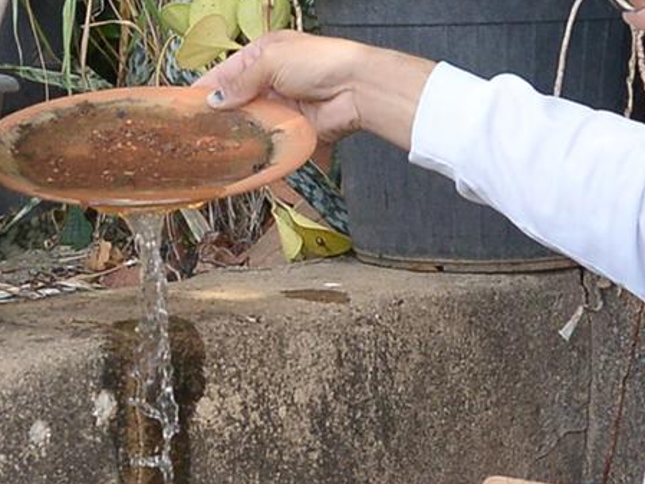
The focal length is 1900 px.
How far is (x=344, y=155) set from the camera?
278 cm

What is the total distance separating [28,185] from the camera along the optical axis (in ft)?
6.91

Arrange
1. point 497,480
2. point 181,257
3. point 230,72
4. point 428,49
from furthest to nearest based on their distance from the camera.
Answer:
point 181,257, point 428,49, point 230,72, point 497,480

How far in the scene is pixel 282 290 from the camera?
251cm

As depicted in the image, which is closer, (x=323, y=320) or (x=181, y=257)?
(x=323, y=320)

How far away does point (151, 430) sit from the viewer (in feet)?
7.20

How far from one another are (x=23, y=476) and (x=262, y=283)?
590mm

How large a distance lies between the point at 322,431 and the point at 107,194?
48cm

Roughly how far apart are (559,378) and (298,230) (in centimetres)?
46

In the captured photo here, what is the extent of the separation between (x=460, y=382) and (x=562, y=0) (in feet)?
1.77

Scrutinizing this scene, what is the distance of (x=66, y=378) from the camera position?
82.5 inches

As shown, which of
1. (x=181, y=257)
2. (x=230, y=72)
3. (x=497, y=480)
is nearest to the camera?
(x=497, y=480)

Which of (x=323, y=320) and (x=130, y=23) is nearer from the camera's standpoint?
(x=323, y=320)

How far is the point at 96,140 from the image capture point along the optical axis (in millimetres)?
2162

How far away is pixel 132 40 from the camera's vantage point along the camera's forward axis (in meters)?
3.11

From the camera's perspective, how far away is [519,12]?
2.57m

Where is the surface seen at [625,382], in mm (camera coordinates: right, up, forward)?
(441, -205, 2753)

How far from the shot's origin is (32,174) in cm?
213

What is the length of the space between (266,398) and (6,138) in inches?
18.0

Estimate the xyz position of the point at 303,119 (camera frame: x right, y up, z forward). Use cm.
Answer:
(-2, 13, 208)

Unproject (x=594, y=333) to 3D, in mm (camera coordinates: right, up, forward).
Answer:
(403, -137, 2807)

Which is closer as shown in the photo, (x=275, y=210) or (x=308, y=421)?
(x=308, y=421)

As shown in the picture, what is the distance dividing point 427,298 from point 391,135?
0.59 metres
